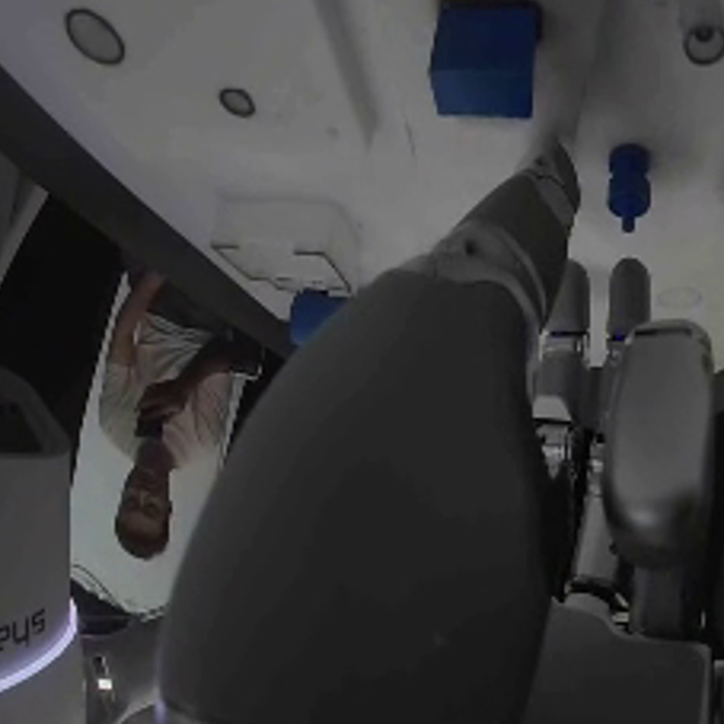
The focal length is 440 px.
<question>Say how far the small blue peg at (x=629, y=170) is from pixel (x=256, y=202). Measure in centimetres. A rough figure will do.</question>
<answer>Roughly 16cm.</answer>
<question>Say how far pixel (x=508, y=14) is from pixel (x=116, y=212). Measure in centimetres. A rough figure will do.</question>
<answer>Roughly 27cm.</answer>
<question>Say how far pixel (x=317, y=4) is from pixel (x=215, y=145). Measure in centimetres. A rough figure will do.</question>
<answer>Roughly 8cm.</answer>
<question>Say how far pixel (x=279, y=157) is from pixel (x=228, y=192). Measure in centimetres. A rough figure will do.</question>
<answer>Roughly 5cm.</answer>
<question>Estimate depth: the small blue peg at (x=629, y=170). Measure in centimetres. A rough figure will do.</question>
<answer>It's about 11cm away.</answer>
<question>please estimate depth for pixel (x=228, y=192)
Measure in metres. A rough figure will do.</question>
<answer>I'd say 0.20m.</answer>
